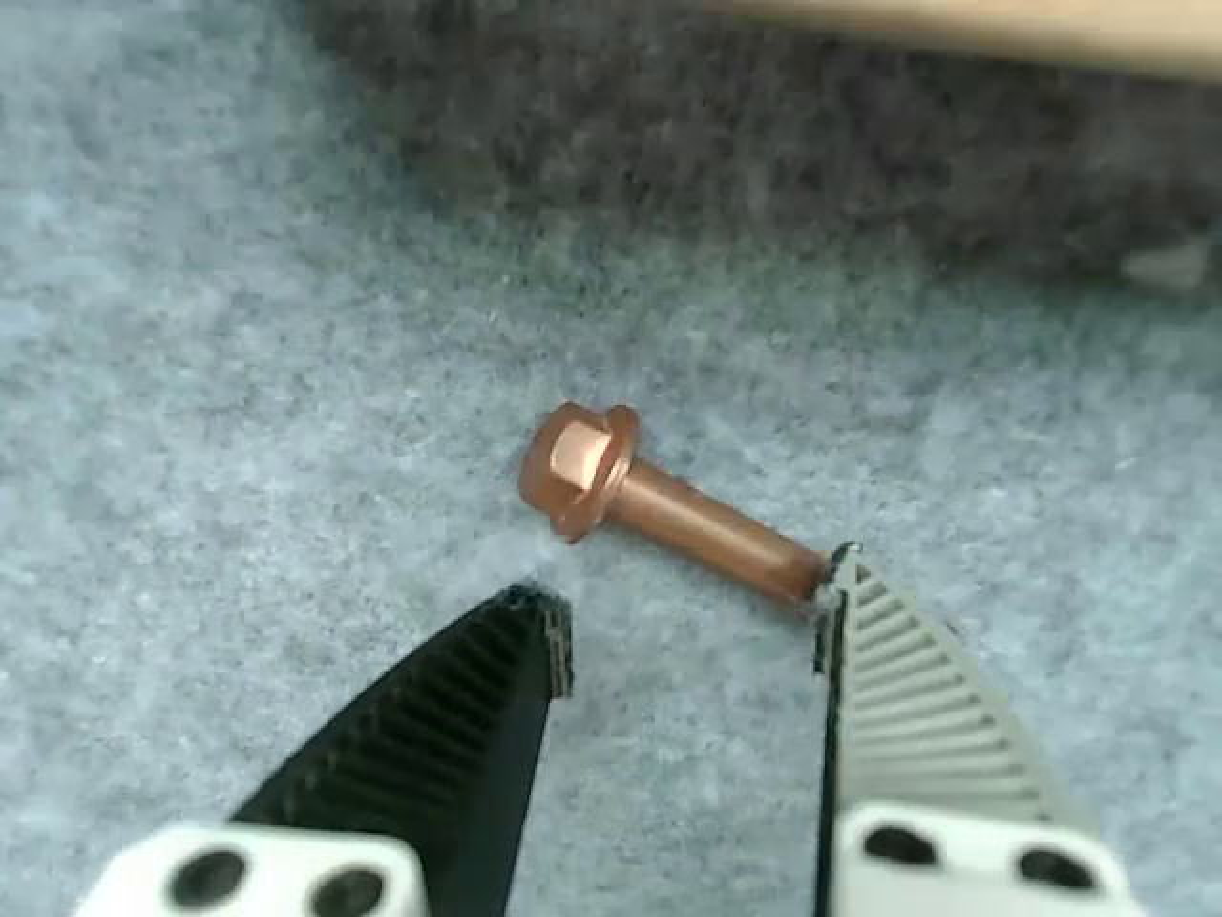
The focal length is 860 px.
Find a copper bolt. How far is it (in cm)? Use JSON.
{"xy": [583, 478], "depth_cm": 11.3}
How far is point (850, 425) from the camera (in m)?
0.11
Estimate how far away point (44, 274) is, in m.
0.11
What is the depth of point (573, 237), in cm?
10.5
